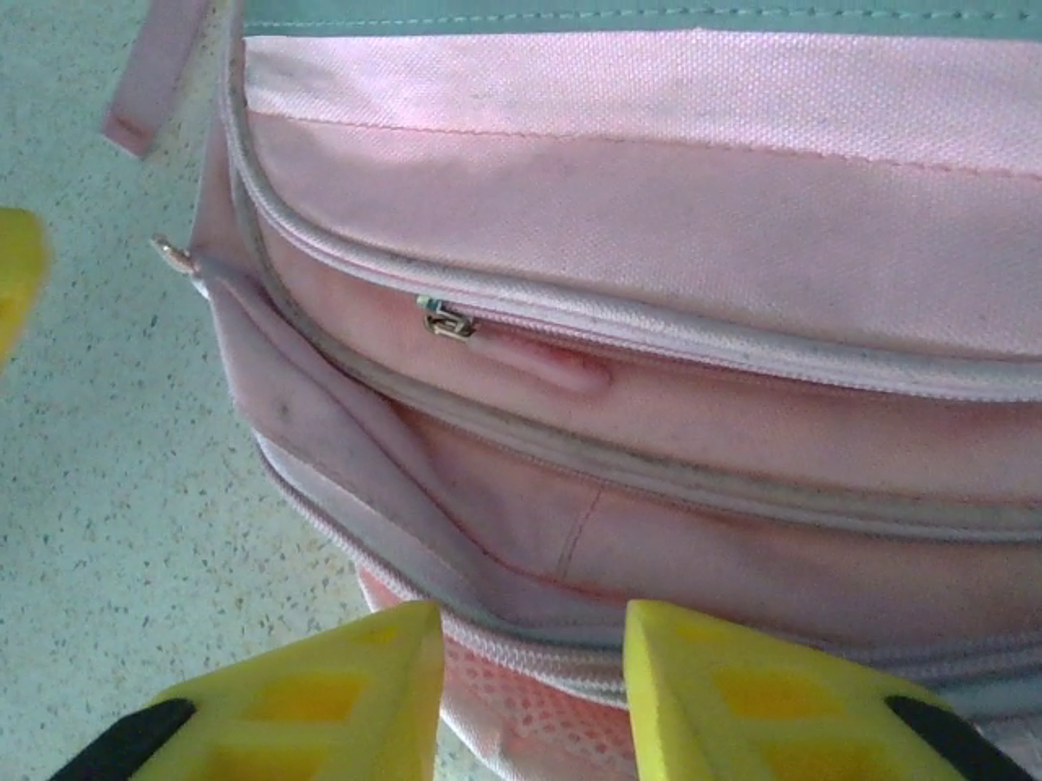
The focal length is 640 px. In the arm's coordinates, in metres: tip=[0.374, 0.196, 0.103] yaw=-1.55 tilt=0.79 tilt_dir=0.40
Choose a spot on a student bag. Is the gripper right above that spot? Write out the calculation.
Student bag: at (652, 196)
Where the gripper would land: (592, 616)
Gap right in the image ≈ 0.021 m
Gap up in the image ≈ 0.073 m
Image right, in the arm's axes = (cos(yaw), sin(yaw)) = (cos(-1.55), sin(-1.55)) = (0.021, -1.000)
Image up, in the arm's axes = (-sin(yaw), cos(yaw)) = (1.000, 0.021)
Move = gap right × image right + gap up × image up = 0.021 × (0.021, -1.000) + 0.073 × (1.000, 0.021) = (0.073, -0.019) m
Target = tip + move = (0.374, 0.196) + (0.073, -0.019) = (0.447, 0.177) m
Distance to move = √(0.073² + (-0.019)²) = 0.075 m
Lined up (within 0.02 m)? 0.075 ≥ 0.02, so no
